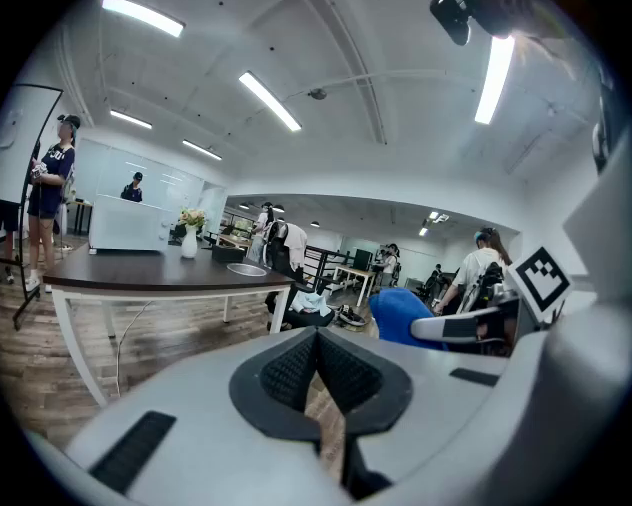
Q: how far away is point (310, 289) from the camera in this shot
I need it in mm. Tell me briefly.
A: The depth of point (310, 289) is 1033 mm.
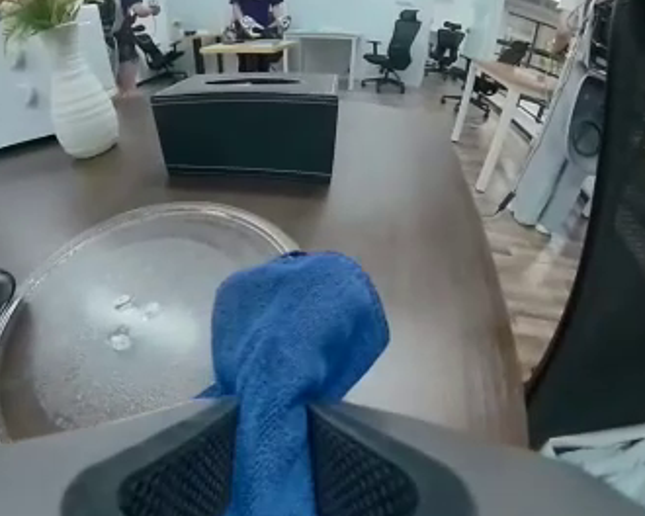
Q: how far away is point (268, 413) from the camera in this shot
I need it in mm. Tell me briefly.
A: The depth of point (268, 413) is 94 mm.
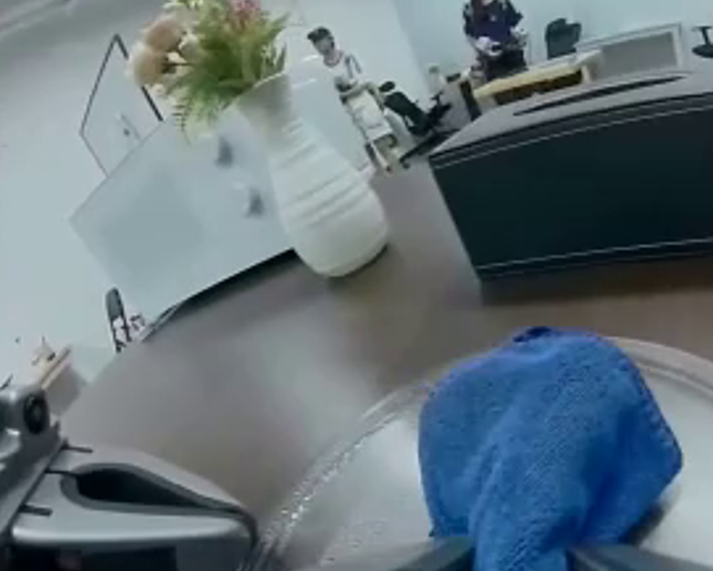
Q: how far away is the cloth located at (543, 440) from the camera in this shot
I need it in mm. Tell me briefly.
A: The depth of the cloth located at (543, 440) is 92 mm.
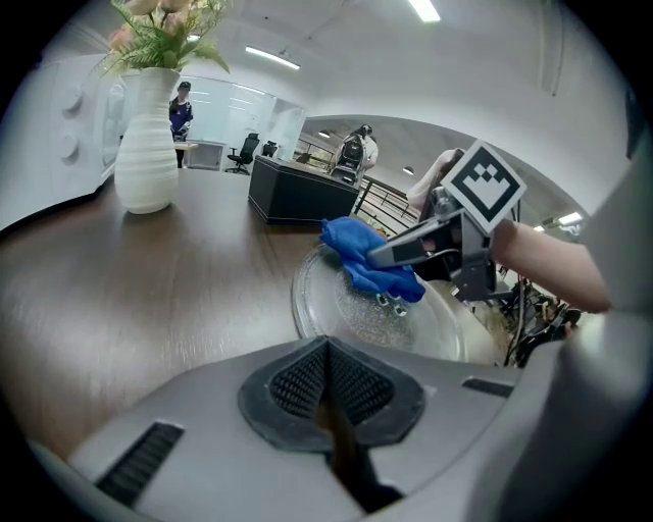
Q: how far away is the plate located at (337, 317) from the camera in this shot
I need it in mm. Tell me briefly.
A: The depth of the plate located at (337, 317) is 143 mm.
